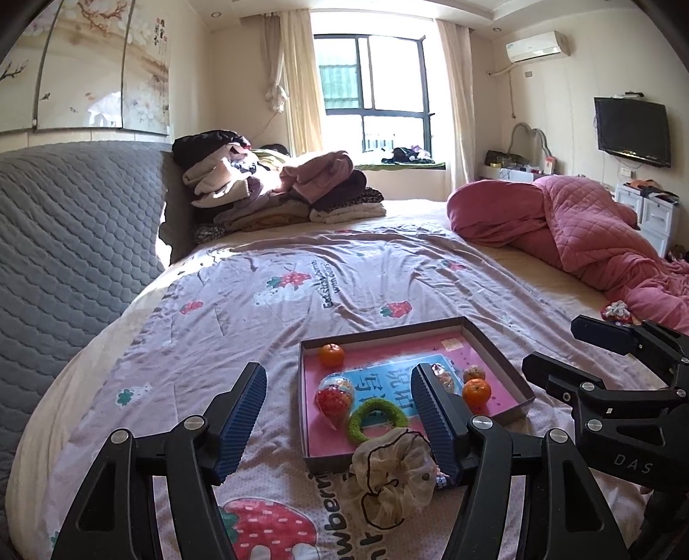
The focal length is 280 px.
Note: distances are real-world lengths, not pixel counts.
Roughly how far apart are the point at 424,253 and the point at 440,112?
2.98m

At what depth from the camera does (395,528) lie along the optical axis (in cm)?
18.0

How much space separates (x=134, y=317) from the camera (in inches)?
22.63

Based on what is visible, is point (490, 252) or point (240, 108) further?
point (240, 108)

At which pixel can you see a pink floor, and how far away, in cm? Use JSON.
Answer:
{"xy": [488, 359], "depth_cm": 38.9}

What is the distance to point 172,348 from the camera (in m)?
0.46

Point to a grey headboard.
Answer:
(68, 240)

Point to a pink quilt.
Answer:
(577, 231)

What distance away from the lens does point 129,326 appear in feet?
1.76

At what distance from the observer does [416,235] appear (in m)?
0.97

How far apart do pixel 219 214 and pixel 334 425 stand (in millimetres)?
1257

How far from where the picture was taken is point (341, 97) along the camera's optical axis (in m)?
3.00

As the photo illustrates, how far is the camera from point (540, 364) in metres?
0.12

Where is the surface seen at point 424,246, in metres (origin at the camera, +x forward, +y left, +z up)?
(0.868, -0.258, 0.110)

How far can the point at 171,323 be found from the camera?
54.4 centimetres

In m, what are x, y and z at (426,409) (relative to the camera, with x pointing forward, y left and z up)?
(0.094, -0.031, -0.049)

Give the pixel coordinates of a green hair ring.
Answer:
(378, 419)

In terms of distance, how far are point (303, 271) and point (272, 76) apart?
2.53m

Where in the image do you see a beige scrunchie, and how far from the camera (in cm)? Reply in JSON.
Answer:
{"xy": [390, 474], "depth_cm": 21.7}

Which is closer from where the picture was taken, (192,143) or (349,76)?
(192,143)

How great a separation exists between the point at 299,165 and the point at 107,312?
1.04 metres

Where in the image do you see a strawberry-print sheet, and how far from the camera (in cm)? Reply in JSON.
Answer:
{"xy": [300, 293], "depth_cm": 64.8}

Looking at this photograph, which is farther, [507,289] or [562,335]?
[507,289]
